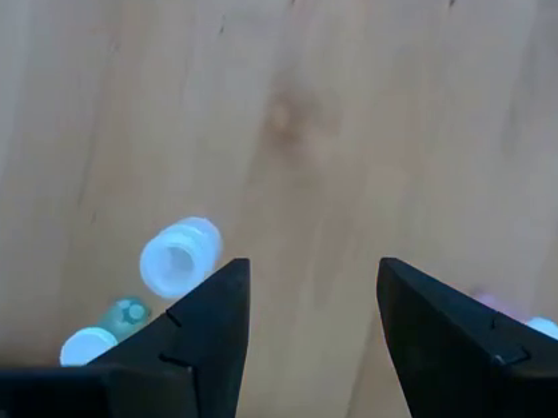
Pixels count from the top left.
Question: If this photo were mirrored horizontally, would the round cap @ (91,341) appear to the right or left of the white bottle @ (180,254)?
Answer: right

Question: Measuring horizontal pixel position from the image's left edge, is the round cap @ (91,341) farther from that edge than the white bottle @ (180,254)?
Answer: no

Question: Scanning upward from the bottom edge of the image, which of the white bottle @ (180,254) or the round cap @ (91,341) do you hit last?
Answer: the white bottle

